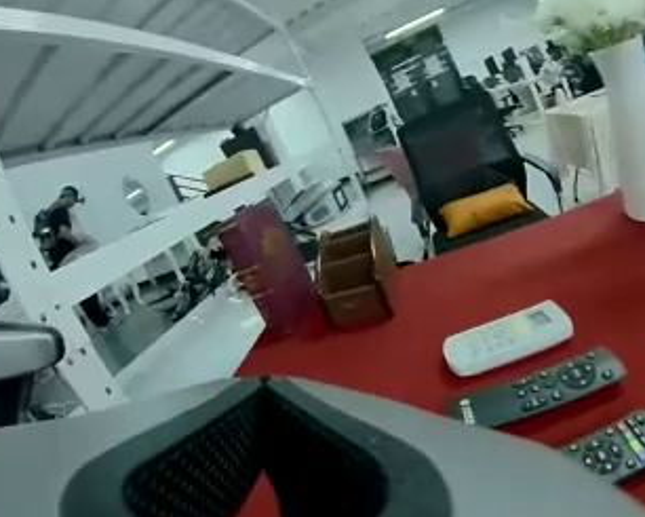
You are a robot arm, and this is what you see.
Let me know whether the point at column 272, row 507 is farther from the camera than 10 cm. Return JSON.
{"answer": true}
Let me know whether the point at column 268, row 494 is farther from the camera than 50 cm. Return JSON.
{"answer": false}
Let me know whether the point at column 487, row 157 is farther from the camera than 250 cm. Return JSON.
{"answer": false}
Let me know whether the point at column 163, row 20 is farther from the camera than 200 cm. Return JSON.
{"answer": false}
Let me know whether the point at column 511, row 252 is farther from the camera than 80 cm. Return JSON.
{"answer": false}
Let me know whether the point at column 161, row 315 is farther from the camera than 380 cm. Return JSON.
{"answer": false}
